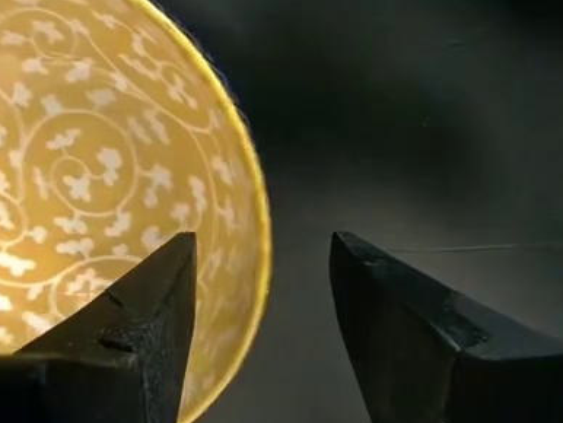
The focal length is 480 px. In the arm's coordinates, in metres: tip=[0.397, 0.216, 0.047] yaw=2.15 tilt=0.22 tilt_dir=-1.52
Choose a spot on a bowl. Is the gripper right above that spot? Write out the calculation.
Bowl: at (6, 134)
Going straight down, the gripper lands at: (289, 201)
Offset right in the picture: about -0.083 m
Offset up in the picture: about 0.022 m
Picture right, in the arm's axes = (cos(yaw), sin(yaw)) = (cos(2.15), sin(2.15)) = (-0.547, 0.837)
Picture up, in the arm's axes = (-sin(yaw), cos(yaw)) = (-0.837, -0.547)
Move = offset right * picture right + offset up * picture up = -0.083 * (-0.547, 0.837) + 0.022 * (-0.837, -0.547) = (0.027, -0.082) m
New position = tip + move = (0.397, 0.216) + (0.027, -0.082) = (0.424, 0.134) m
Distance to move = sqrt(0.027^2 + (-0.082)^2) = 0.086 m
Lined up (within 0.02 m)? 0.086 >= 0.02, so no
